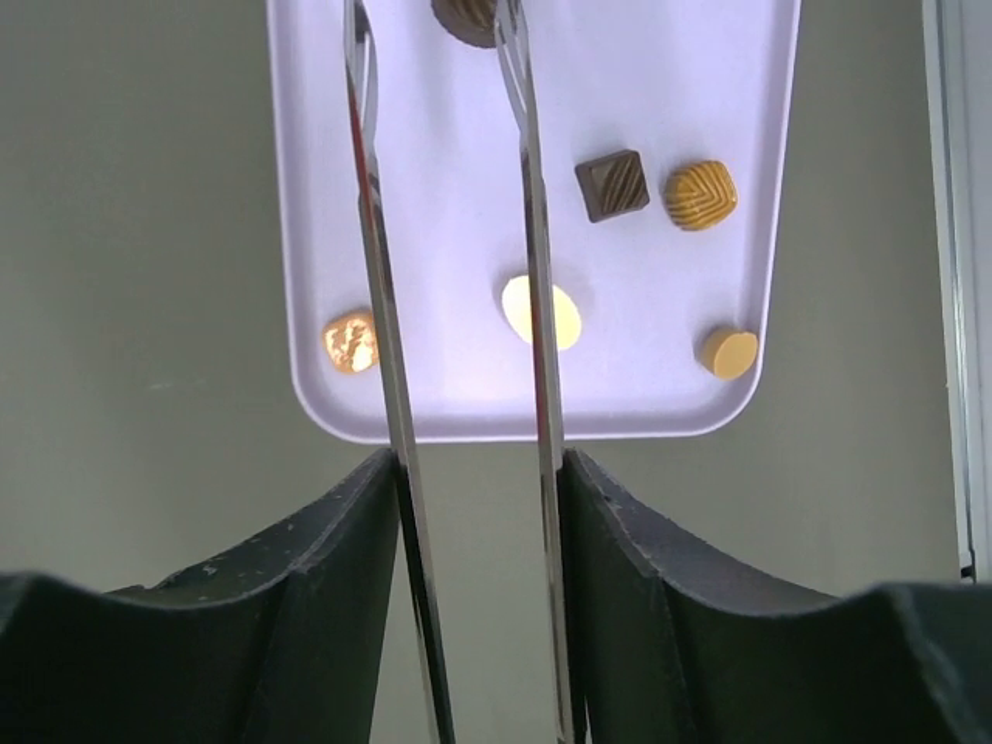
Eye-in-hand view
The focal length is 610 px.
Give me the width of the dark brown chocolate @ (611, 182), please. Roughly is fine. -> 1 in.
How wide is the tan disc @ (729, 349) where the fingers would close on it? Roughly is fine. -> 1 in.
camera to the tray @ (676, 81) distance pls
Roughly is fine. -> 11 in.
